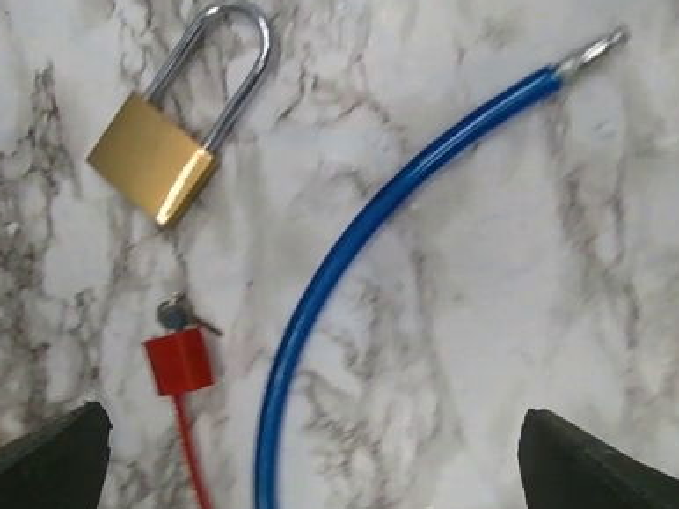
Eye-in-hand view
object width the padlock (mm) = 48
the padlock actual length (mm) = 115
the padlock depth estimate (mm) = 349
